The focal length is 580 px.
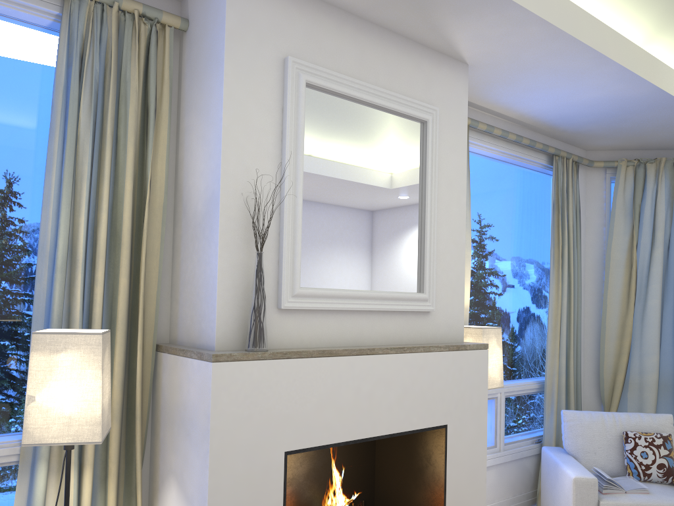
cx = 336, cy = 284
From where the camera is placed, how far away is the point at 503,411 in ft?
12.1

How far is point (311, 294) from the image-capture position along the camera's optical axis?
221 cm

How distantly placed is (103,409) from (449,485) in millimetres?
1578

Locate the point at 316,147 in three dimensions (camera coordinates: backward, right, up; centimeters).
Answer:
(-227, -8, 53)

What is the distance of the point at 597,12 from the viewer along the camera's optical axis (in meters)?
2.83

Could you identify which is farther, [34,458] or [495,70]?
[495,70]

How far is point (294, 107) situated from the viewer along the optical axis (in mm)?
2182

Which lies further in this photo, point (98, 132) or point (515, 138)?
point (515, 138)

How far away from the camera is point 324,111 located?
2292 mm

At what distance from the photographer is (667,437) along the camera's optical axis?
10.8ft

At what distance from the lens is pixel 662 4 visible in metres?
2.93

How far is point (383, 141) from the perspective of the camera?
249cm

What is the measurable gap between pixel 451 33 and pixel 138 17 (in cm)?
130

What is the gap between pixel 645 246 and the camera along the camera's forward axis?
4212 millimetres

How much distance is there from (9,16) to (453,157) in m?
1.90

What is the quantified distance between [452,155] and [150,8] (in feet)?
4.77

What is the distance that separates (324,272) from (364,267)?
212 millimetres

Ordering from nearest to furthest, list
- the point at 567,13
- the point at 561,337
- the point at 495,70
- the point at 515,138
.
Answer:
the point at 567,13 → the point at 495,70 → the point at 515,138 → the point at 561,337

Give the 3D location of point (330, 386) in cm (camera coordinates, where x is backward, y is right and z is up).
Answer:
(-218, -3, -38)

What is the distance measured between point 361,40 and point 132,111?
98 cm

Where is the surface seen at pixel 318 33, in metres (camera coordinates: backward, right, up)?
(-2.29, -0.07, 0.99)

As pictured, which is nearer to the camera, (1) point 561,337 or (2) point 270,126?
(2) point 270,126

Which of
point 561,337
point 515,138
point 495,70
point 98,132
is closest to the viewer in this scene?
point 98,132
